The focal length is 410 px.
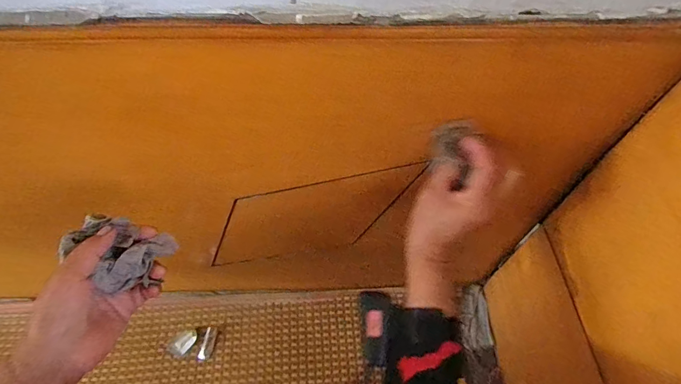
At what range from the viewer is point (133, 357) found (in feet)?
2.32

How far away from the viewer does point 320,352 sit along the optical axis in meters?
0.71

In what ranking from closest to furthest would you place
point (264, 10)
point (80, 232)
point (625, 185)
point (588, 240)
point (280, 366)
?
1. point (264, 10)
2. point (80, 232)
3. point (625, 185)
4. point (588, 240)
5. point (280, 366)

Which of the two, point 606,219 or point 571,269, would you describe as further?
point 571,269

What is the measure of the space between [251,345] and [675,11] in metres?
0.71

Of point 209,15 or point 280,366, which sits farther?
point 280,366

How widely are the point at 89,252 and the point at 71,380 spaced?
3.93 inches

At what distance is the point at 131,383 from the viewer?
0.69m

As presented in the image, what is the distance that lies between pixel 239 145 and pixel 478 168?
0.873 feet

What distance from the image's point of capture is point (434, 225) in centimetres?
39.9

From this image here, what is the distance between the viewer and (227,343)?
718 millimetres

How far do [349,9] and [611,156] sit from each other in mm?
316

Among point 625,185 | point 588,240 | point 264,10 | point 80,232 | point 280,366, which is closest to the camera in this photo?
point 264,10

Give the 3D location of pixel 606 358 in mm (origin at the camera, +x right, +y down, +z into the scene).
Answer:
(290, 182, 444)

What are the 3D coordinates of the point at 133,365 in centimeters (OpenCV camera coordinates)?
(-35.5, 29.8, 70.0)

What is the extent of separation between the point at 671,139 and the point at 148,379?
2.570 feet

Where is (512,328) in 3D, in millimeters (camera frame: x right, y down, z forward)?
(277, 219, 655)

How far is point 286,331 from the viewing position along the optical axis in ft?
2.39

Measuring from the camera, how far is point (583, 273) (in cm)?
47.4

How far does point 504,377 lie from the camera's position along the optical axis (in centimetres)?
68.4

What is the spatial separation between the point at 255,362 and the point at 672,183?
63.4 centimetres

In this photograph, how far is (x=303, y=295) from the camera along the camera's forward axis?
2.505 feet

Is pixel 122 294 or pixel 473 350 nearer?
pixel 122 294
